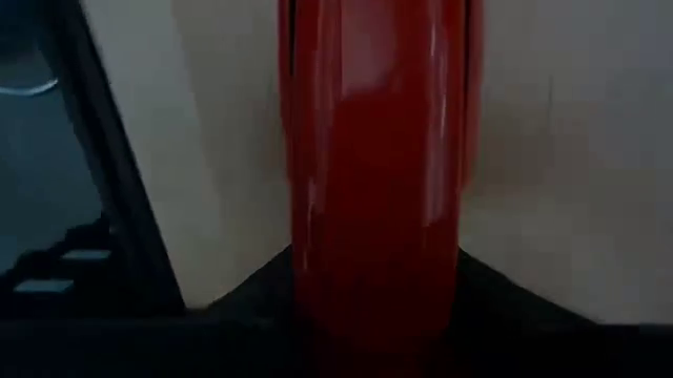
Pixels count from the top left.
Between the spot at pixel column 391, row 176 and the spot at pixel column 541, row 198, the one that lies farther from the camera is the spot at pixel column 541, row 198.
Along the camera's viewing axis, the spot at pixel column 57, row 26 is 12 cm out.
As the crow flies, the spot at pixel column 391, row 176 to the spot at pixel column 137, row 207 is 12 cm.
The spot at pixel column 381, row 246 appears at a camera distance of 7 cm.
The estimated depth of the spot at pixel column 239, row 308 from the camera is 6 cm.
Relative to the camera, the spot at pixel column 137, row 207 sits at a depth of 14 cm.
The camera is separated from the spot at pixel column 643, row 172 by 10 cm.
